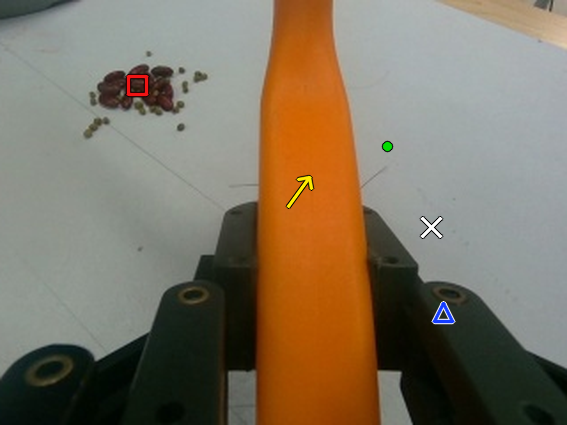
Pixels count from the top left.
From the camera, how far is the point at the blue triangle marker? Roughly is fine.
3 in
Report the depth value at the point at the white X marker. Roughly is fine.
9 in
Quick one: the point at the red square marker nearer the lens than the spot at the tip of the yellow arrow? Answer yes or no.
no
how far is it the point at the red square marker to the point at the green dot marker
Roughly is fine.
7 in
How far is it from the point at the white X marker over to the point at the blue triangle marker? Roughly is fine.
7 in
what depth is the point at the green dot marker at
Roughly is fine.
10 in
